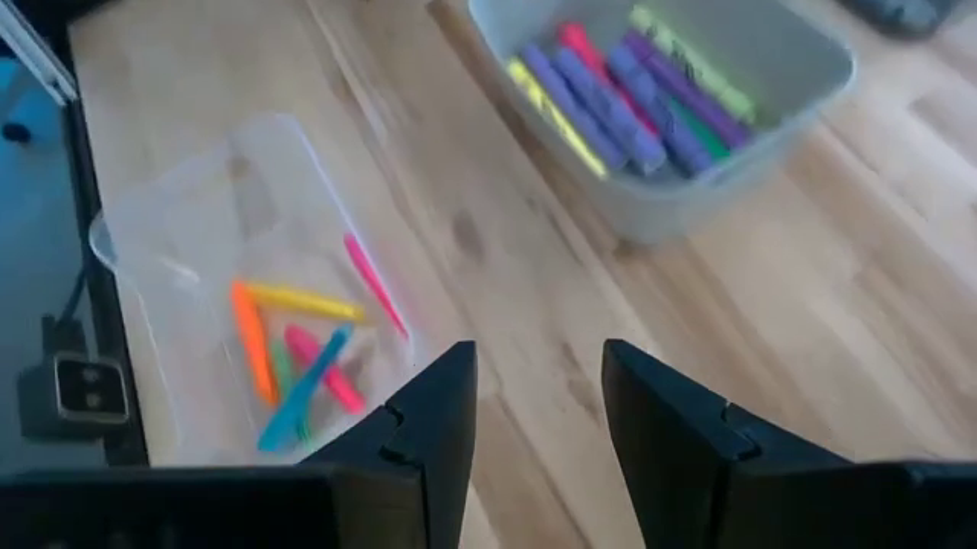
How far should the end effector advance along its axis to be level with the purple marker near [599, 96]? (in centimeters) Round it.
About 25 centimeters.
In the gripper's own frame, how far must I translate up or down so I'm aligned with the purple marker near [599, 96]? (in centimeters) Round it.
Shift 5 centimeters up.
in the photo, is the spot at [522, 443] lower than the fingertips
Yes.
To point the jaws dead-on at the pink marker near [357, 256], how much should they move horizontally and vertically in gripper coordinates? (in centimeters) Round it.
Go 11 centimeters left and 5 centimeters down.
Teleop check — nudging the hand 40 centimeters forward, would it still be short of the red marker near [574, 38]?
no
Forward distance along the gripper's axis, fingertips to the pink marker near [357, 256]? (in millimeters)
Roughly 232 millimeters.
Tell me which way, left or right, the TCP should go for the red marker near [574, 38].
I'm going with right.
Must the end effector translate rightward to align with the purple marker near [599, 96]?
yes
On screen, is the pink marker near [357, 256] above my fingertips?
Yes.
